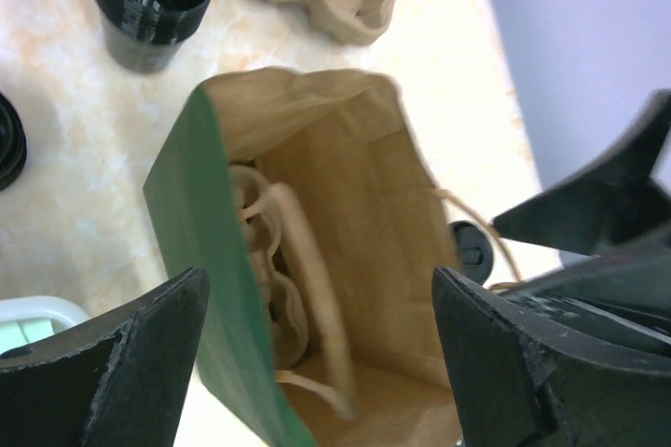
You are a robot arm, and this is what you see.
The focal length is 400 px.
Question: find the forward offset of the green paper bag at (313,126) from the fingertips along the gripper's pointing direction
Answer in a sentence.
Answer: Measured along the approach axis, the fingertips are short of the green paper bag at (313,126) by 17.4 cm.

